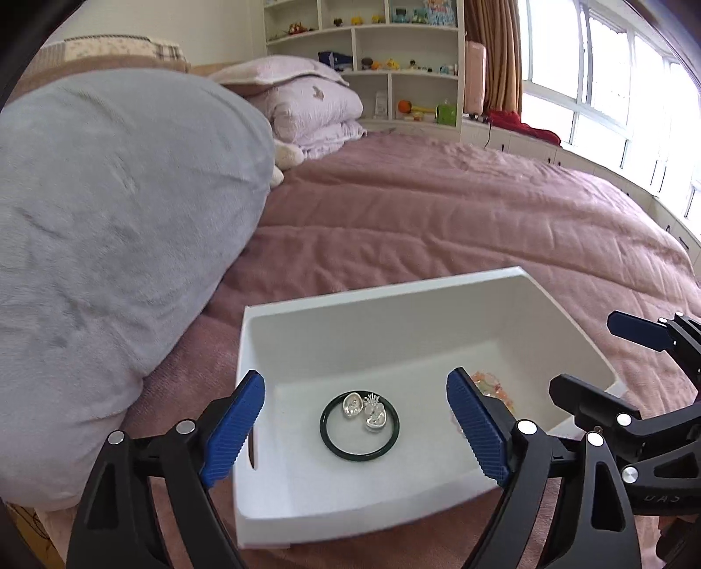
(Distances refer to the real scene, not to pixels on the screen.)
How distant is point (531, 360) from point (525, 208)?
1.348ft

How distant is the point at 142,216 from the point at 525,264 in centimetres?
50.7

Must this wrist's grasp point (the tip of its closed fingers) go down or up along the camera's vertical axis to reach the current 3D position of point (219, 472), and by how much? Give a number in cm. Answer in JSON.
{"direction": "down", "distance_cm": 1.9}

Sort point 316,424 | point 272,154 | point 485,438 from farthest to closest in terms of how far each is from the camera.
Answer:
point 272,154
point 316,424
point 485,438

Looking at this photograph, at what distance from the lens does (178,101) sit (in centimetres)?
18.1

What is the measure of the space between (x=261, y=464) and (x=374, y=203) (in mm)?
485

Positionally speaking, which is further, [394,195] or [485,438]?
[394,195]

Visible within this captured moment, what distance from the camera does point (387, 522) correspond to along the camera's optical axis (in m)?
0.09

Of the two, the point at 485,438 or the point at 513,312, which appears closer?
the point at 485,438

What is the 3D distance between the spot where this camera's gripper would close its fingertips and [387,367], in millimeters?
163

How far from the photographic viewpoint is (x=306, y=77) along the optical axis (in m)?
0.70

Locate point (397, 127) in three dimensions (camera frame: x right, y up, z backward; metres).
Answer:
(0.238, 0.932, -1.201)

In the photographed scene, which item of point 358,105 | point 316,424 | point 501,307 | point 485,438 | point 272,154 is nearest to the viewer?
point 485,438

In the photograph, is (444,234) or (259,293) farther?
(444,234)

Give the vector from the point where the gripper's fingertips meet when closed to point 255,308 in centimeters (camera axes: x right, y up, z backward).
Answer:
(-8.4, 2.9, -9.1)

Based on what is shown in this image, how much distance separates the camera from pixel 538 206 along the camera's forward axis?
1.614ft

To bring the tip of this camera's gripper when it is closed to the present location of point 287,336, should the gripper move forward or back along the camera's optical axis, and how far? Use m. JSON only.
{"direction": "forward", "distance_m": 0.103}

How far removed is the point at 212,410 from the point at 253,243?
0.43m

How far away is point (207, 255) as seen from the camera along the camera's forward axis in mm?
279

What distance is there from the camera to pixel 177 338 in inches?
11.02

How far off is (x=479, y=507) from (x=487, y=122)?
200.2 cm

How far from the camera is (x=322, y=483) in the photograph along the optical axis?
0.19m

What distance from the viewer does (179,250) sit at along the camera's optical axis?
22.4 centimetres

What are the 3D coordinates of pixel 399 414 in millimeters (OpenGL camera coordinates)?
(46, -111, -245)

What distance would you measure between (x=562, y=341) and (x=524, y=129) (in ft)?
6.02

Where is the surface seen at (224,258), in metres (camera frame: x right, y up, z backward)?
(-0.174, 0.059, -0.331)

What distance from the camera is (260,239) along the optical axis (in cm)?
47.0
